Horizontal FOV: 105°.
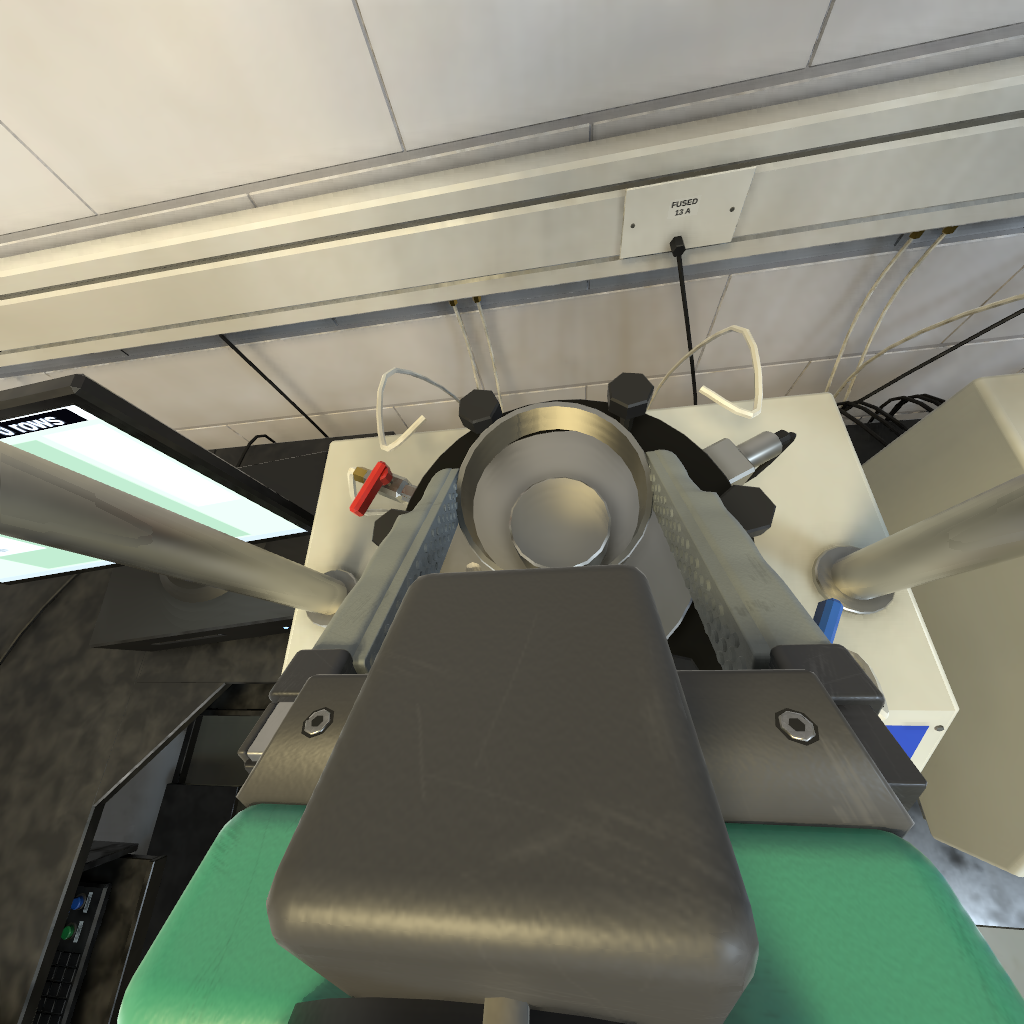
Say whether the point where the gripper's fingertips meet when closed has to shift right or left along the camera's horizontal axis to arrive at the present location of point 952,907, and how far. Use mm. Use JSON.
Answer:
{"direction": "right", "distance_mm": 23}

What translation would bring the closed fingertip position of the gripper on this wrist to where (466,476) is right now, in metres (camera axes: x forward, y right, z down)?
(-0.002, -0.036, 0.000)

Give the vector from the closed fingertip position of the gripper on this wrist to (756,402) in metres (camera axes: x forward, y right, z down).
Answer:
(0.146, 0.178, -0.073)

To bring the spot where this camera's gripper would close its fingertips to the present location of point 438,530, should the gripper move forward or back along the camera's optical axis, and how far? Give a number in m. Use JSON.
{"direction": "back", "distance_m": 0.034}

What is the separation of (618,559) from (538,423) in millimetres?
72

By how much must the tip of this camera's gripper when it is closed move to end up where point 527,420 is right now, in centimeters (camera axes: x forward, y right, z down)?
(0.5, -1.0, -2.6)

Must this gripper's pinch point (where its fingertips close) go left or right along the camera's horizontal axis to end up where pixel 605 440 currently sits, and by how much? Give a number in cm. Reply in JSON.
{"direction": "right", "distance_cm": 2.5}

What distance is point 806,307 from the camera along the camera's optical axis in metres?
0.683

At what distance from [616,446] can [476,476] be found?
0.063 meters

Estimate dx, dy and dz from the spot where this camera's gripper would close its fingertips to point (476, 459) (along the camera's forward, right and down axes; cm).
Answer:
(0.3, -3.2, -0.8)

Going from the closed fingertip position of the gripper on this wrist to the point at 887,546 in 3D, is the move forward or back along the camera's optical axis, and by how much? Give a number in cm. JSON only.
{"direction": "forward", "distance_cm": 9.2}

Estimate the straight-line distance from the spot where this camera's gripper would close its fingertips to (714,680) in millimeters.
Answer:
117

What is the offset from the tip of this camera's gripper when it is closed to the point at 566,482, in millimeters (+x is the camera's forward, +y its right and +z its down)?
(40, 12, -1)

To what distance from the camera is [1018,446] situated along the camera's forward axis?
13.45 inches

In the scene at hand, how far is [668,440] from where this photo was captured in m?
0.246

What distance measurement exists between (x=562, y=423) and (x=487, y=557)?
2.76 inches

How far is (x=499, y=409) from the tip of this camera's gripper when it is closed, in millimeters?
86

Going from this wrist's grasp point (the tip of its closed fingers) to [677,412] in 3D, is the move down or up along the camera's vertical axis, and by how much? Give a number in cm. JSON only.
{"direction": "up", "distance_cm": 8.8}

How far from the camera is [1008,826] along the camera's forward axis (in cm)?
36.8

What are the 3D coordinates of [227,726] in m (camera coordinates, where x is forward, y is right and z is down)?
(1.464, -1.061, 0.800)
